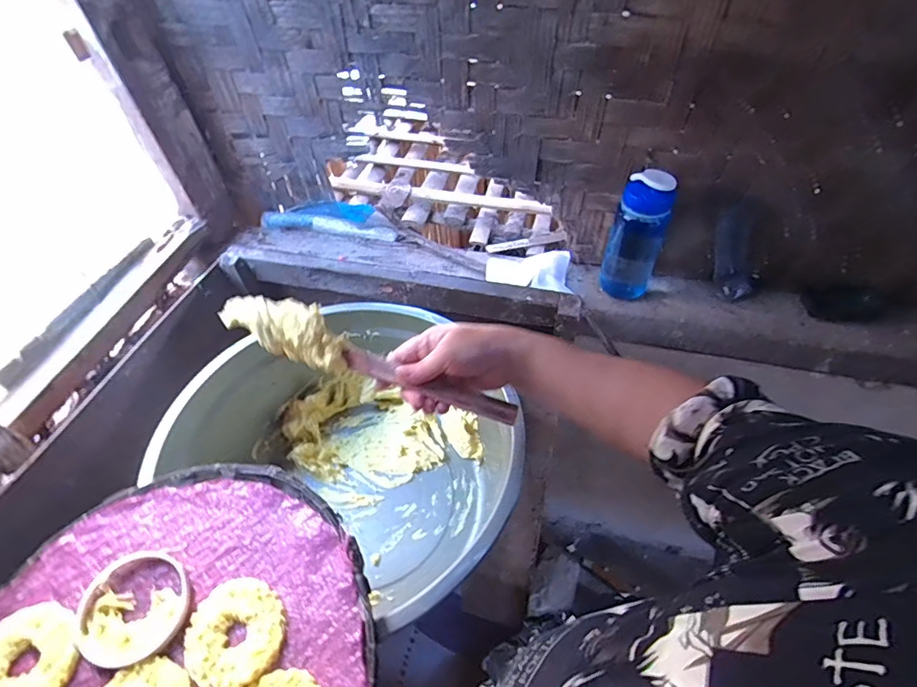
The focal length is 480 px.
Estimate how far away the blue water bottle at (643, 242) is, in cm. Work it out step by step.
Edge pixels: (658, 169), (617, 299)
Actual span ≈ 19.6 cm
Apparent span = √((658 − 617)² + (299 − 169)²) = 136 px
Distance = focal length × actual span ÷ apparent span = 480 × 19.6 ÷ 136 = 69.2 cm
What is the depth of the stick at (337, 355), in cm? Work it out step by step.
Edge pixels: (224, 304), (518, 411)
Actual span ≈ 28.9 cm
Apparent span = √((518 − 224)² + (411 − 304)²) = 313 px
Distance = focal length × actual span ÷ apparent span = 480 × 28.9 ÷ 313 = 44.3 cm
